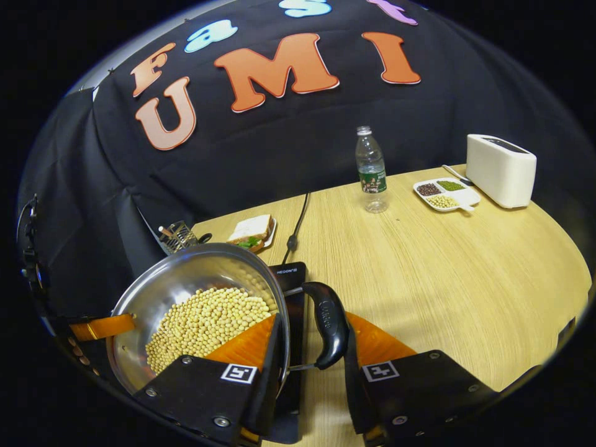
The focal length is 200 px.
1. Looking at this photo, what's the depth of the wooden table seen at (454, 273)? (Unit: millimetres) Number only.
238
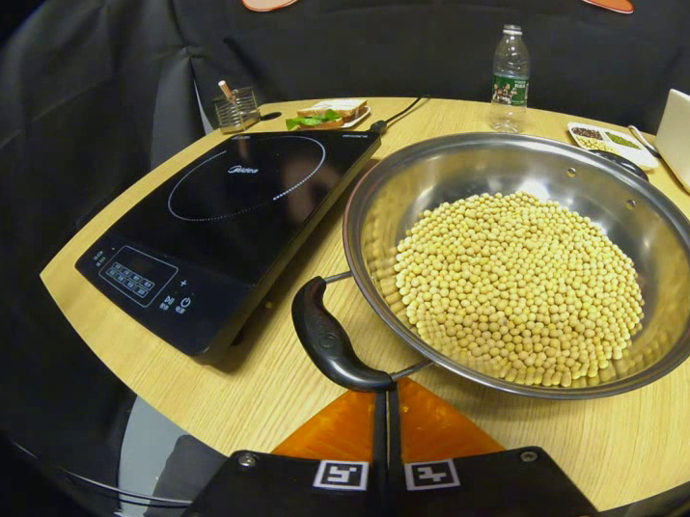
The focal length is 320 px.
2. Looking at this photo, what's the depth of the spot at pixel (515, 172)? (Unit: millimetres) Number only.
258
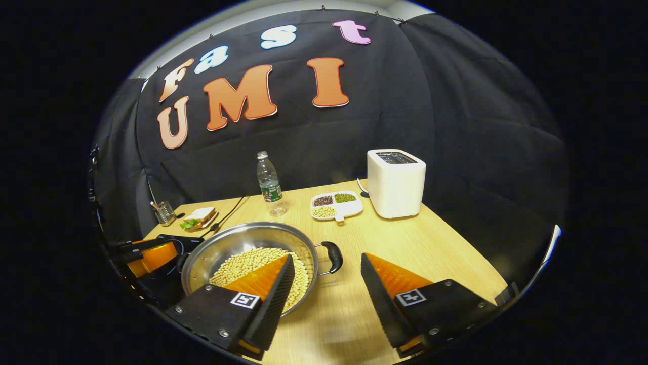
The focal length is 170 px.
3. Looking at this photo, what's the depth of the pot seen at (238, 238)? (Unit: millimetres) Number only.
317
